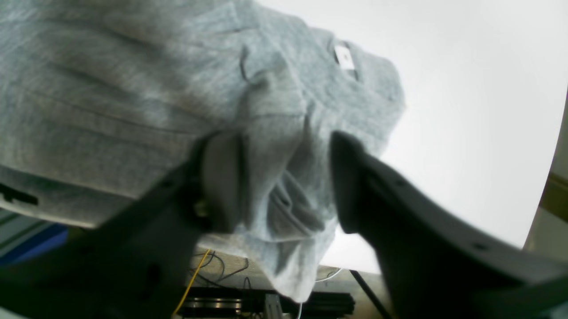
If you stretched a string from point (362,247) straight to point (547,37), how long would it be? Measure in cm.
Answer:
22.7 cm
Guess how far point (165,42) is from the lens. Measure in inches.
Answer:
4.4 in
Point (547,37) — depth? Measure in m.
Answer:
0.193 m
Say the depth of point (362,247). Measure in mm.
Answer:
191 mm
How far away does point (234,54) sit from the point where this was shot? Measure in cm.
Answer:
11.7 cm
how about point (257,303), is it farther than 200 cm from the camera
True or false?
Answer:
False
